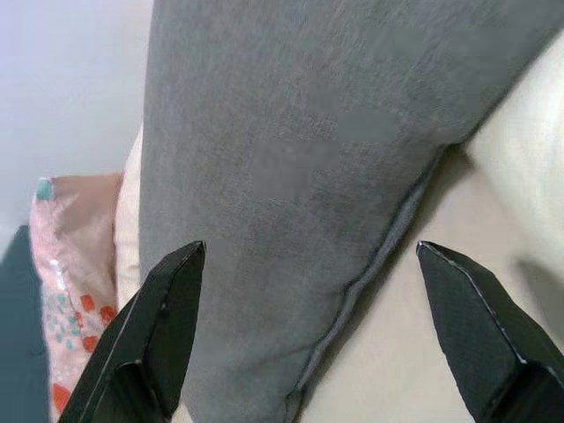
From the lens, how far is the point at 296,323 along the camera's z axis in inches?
8.48

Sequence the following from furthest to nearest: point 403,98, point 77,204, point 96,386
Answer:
point 77,204, point 403,98, point 96,386

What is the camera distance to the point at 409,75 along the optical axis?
133 millimetres

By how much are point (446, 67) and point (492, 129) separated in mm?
30

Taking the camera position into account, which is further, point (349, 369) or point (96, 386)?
point (349, 369)

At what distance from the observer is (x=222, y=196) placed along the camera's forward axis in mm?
195

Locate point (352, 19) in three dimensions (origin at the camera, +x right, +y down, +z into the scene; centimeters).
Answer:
(2.6, -7.0, 13.2)

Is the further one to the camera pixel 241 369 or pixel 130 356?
pixel 241 369

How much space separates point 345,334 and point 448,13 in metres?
0.18

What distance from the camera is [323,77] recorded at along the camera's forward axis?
144 mm

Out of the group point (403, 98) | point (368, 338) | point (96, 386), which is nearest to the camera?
point (96, 386)

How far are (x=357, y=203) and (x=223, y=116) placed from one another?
7.7 centimetres

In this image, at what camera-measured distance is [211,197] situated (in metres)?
0.20

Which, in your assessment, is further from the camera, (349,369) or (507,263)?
(349,369)

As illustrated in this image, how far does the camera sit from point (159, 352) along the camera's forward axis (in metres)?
0.07

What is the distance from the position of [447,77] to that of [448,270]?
7.6cm

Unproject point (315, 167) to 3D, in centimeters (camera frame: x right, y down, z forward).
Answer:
(1.5, -1.8, 16.5)

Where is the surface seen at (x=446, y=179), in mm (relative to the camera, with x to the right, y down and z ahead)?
(74, -13, 161)

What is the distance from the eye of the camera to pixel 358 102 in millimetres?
143

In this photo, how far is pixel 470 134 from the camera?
0.14 m

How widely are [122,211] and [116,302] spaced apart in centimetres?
15.5

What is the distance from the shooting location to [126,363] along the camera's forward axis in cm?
6.5

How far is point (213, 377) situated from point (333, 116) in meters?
0.21
